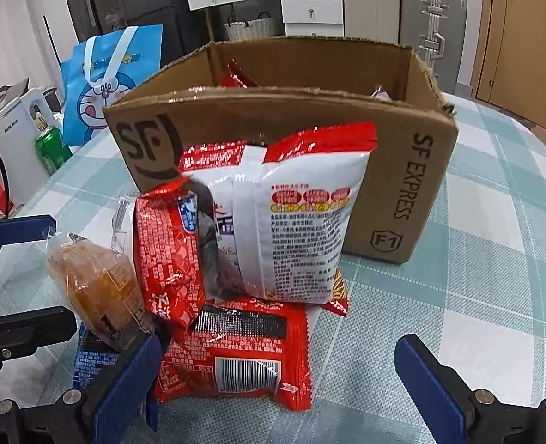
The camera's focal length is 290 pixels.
Do you have the blue cartoon bag in sight? (yes/no) Answer: yes
Do you see a flat red packet anywhere? (yes/no) Answer: yes
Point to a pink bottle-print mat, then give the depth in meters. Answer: can't see any pink bottle-print mat
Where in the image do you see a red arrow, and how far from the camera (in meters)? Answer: no red arrow in view
Is there a tall red-and-white bag in this image? (yes/no) Answer: yes
What distance is point (202, 70) from the camera at in meters? No need to be exact. Number only. Answer: 0.28
